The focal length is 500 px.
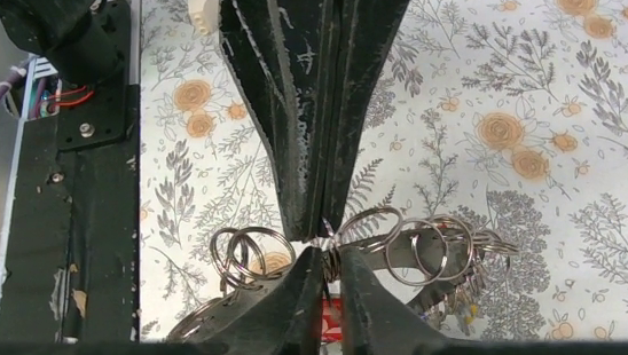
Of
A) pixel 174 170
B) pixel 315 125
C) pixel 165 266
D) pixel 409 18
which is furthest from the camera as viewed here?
pixel 409 18

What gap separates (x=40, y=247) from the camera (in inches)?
17.62

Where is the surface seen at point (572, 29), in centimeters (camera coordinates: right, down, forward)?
(25.7, -14.7, 48.4)

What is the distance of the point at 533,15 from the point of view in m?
0.500

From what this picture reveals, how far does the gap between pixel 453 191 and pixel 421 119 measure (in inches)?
3.13

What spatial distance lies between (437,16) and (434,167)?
7.16 inches

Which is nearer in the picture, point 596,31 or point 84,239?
point 84,239

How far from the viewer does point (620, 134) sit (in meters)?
0.421

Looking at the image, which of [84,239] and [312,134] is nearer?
[312,134]

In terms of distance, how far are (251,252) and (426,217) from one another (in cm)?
15.0

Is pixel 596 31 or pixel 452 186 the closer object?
pixel 452 186

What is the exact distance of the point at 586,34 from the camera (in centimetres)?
47.9

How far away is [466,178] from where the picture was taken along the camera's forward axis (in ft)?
1.388

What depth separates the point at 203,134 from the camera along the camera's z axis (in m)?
0.488

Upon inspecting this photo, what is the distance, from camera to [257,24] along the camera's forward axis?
5.98 inches

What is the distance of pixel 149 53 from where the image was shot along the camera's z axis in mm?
552

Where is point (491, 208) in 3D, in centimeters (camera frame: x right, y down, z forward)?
(14.8, 2.6, 40.6)

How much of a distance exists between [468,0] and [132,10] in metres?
0.379

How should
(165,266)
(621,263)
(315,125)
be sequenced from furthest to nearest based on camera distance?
(165,266) > (621,263) > (315,125)

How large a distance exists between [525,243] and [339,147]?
0.306m

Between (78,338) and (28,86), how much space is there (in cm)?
30.1

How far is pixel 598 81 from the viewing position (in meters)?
0.451

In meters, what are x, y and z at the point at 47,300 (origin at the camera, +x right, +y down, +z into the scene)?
(-0.225, 0.105, 0.422)
